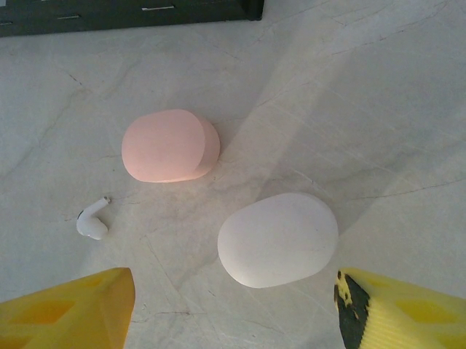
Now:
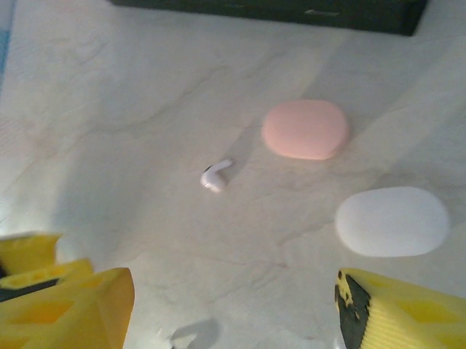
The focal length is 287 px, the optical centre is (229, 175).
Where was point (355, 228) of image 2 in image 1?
[239, 257]
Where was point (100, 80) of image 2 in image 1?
out of view
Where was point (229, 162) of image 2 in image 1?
[106, 201]
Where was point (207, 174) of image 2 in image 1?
[81, 220]
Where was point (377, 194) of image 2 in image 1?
[254, 210]
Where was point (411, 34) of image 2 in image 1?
[259, 17]
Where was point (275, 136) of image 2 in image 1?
[135, 162]
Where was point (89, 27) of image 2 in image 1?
out of view
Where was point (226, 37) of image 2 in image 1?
[77, 56]
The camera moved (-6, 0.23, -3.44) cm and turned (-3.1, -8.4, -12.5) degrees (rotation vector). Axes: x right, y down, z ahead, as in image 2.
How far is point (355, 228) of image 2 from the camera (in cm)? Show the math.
Same point in image 1: (239, 257)
Lens distortion: small
Without the rotation = (239, 257) rotated by (3.1, 8.4, 12.5) degrees = (264, 246)
Disparity in x = 264 - 355 = -91 px
Pixels from centre = 264 - 229 = 35 px
Depth = (focal length * move right - pixels from centre * move ahead) / disparity = (287 * (-6) - 35 * (-3.44)) / (-91) = (-1722 - (-120.4)) / (-91) = -1601.6 / (-91) = 17.6 cm
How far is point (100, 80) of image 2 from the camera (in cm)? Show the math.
Same point in image 1: out of view, so can't triangulate
Estimated depth ~ 37.5 cm
